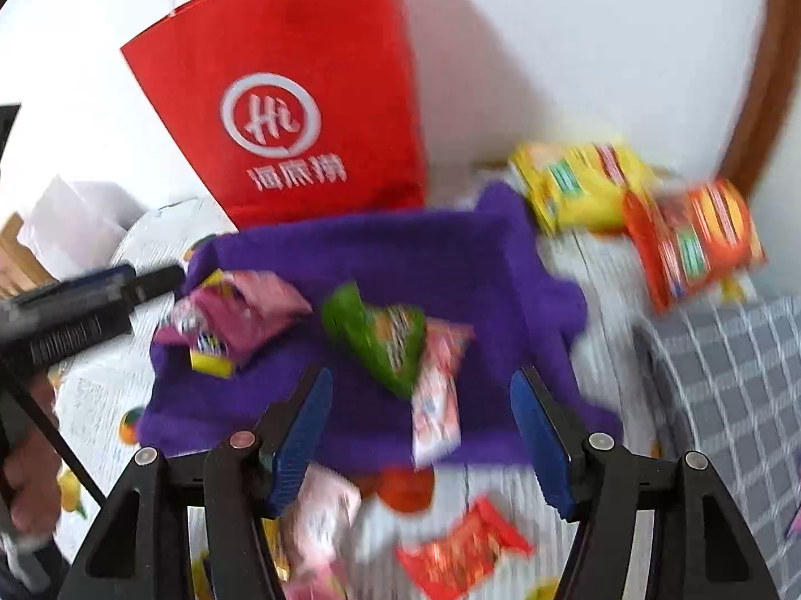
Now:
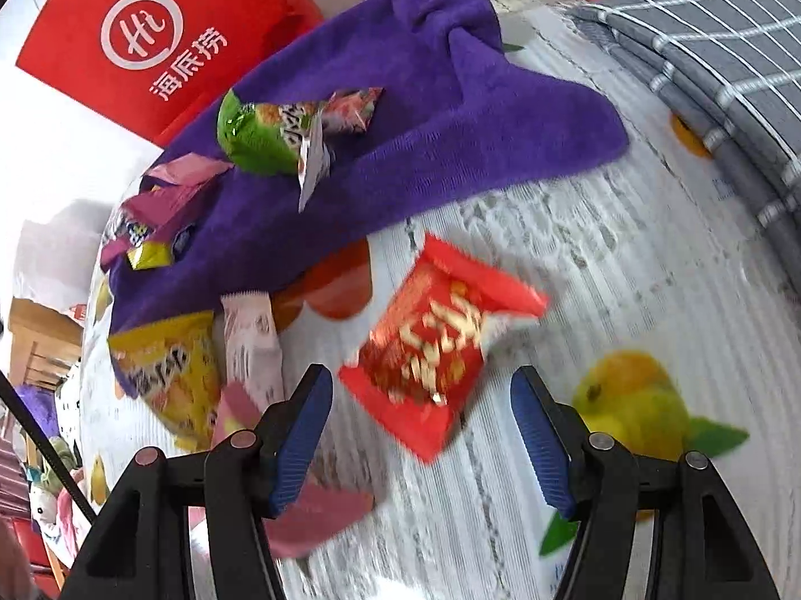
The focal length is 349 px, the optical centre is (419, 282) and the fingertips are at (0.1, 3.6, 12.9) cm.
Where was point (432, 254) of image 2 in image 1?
[481, 508]
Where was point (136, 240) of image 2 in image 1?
[204, 346]
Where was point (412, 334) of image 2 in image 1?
[458, 550]
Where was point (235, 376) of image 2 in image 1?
[310, 533]
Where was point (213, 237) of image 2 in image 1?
[282, 380]
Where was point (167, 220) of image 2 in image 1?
[244, 347]
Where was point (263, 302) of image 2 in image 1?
[348, 487]
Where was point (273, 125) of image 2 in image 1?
[385, 342]
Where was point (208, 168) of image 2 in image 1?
[291, 309]
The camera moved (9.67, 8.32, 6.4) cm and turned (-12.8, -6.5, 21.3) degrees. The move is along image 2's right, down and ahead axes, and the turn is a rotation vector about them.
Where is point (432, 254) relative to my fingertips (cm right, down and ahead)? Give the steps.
Same point in image 1: (481, 508)
Lens distortion: too large to triangulate
Depth by eye ≈ 13.6 cm
Right of the camera = (x − centre x) × depth ÷ focal length = (432 − 419) × 13.6 ÷ 349 = 0.5 cm
Down from the camera = (y − centre y) × depth ÷ focal length = (254 − 282) × 13.6 ÷ 349 = -1.1 cm
Offset = (right, down, depth) − fingertips = (0.5, -1.1, 13.6) − (0.1, 3.6, 12.9) = (0.4, -4.7, 0.7) cm
Between the fingers? no
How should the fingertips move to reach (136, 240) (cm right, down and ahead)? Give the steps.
Same point in image 1: (204, 346)
Lens distortion: too large to triangulate
Depth by eye ≈ 20.2 cm
Right of the camera ≈ -21.9 cm
Down from the camera ≈ -3.3 cm
Offset = (right, down, depth) − fingertips = (-21.9, -3.3, 20.2) − (0.1, 3.6, 12.9) = (-22.0, -6.9, 7.3) cm
Between the fingers? no
